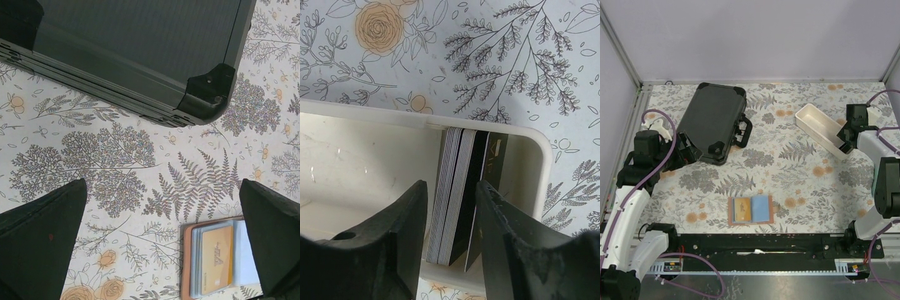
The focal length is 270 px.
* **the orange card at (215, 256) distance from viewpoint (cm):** 36
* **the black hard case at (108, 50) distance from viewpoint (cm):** 19
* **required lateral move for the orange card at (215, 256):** right
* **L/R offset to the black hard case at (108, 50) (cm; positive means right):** -4
